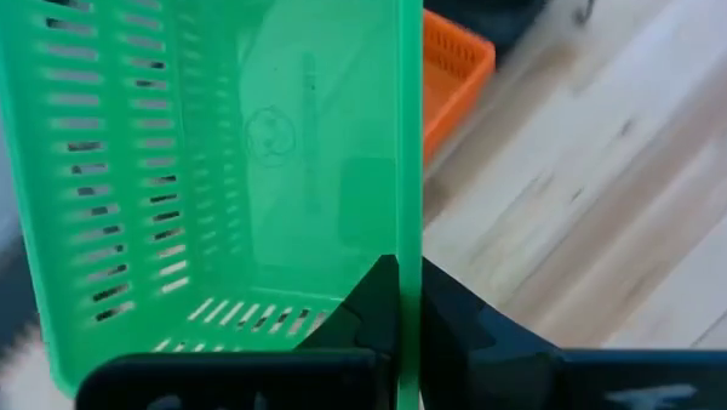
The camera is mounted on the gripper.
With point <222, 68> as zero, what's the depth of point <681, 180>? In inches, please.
That's about 5.9 inches.
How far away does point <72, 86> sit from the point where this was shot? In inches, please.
5.6 inches, roughly.
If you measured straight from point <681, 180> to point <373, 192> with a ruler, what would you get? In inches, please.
Approximately 12.3 inches.
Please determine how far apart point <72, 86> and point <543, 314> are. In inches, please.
Just about 14.1 inches.
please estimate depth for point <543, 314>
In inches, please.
About 13.4 inches.
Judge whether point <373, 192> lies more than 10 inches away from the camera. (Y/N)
N.
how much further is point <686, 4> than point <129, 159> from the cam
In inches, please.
Approximately 8.2 inches.
